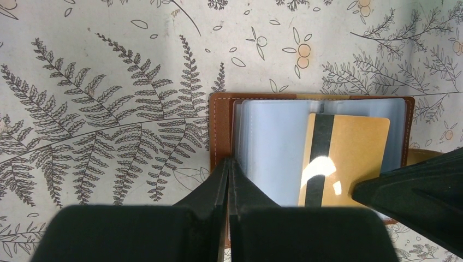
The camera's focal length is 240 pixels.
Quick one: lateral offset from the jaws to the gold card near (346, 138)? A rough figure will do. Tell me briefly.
About 3 inches right, I think.
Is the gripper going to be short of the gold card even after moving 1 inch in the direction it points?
No
